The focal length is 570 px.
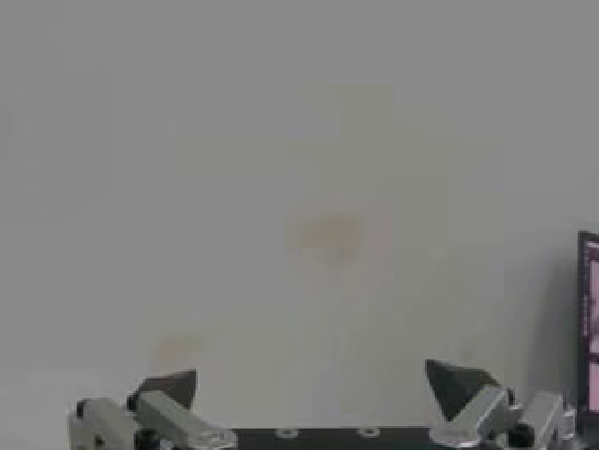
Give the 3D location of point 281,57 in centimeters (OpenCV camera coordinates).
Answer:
(-2.3, -20.3, 69.8)

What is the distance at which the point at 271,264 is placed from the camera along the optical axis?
691 millimetres

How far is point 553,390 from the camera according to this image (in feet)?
2.488

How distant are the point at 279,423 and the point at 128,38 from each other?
1.620 feet

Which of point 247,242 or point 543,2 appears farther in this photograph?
point 543,2

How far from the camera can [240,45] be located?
2.259 ft

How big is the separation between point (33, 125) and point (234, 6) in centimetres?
27.5

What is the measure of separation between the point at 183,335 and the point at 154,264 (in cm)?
9.1

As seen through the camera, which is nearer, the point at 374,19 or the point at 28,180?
the point at 28,180

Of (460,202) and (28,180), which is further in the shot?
(460,202)

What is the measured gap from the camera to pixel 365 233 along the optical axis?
28.11 inches

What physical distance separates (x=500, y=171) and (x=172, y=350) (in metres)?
0.475

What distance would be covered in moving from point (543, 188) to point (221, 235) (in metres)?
0.430

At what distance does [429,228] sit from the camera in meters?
0.730

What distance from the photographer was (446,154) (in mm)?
736

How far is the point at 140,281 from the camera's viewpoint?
66.3cm

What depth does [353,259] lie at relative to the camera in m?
0.711

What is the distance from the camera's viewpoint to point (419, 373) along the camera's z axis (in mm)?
723

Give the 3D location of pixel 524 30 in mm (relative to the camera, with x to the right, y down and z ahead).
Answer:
(295, -255, 758)

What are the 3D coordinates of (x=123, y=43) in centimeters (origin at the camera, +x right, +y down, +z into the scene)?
(-20.7, -21.1, 66.5)

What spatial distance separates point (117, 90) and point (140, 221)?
0.155 metres
